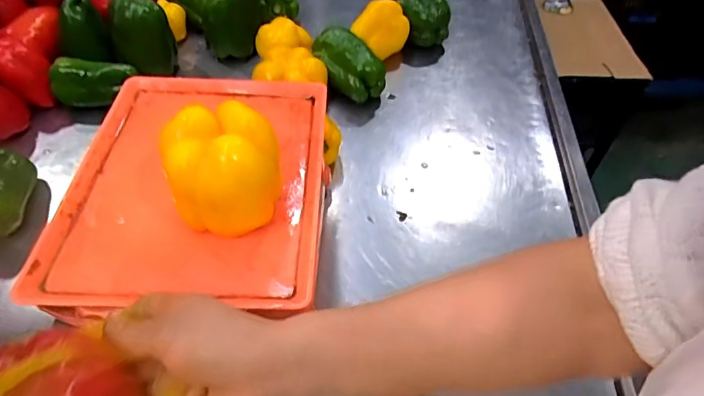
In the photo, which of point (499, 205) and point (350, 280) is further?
point (499, 205)

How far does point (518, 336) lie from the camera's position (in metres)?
0.289

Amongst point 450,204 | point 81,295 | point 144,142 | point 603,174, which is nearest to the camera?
point 81,295

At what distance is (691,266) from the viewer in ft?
0.756

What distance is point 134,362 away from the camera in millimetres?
298

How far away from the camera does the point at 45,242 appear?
1.330ft

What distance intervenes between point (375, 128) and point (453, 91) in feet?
0.513

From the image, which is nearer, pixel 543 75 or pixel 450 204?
pixel 450 204

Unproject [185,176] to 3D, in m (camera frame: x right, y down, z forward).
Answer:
(-0.131, -0.017, 0.371)

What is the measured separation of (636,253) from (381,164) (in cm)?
42.2

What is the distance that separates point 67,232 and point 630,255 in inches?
17.16

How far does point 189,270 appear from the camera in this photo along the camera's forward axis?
0.398 m

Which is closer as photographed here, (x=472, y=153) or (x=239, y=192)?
(x=239, y=192)

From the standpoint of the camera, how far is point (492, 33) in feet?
2.794

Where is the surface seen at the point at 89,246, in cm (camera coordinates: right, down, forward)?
(-23.0, 4.3, 41.3)

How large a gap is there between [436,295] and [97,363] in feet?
0.692

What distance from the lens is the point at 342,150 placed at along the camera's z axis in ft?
2.194

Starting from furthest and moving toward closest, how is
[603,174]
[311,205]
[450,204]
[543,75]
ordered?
[603,174]
[543,75]
[450,204]
[311,205]

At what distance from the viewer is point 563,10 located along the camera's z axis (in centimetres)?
133.9

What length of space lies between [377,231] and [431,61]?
0.384 metres

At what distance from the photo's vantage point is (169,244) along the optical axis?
41.6cm

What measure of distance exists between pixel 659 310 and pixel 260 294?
0.274m

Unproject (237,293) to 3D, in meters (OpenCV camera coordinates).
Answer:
(-0.094, 0.078, 0.384)
